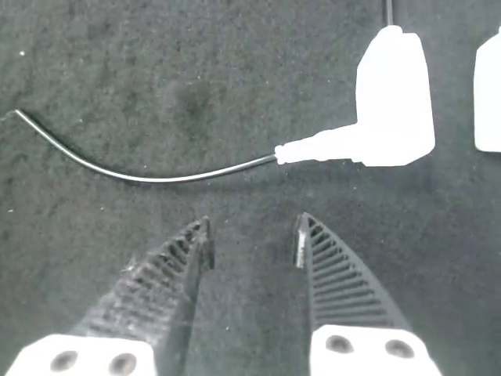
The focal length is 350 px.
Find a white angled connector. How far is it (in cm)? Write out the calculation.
Location: (488, 66)
Endpoints: (487, 41), (487, 151)
Apparent size = 151 - 41 = 110 px
Actual size ≈ 5.0 cm
Depth = focal length × actual size / apparent size = 350 × 5.0 / 110 = 15.9 cm
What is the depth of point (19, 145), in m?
0.165
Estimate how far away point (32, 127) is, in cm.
16.3
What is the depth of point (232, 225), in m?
0.157
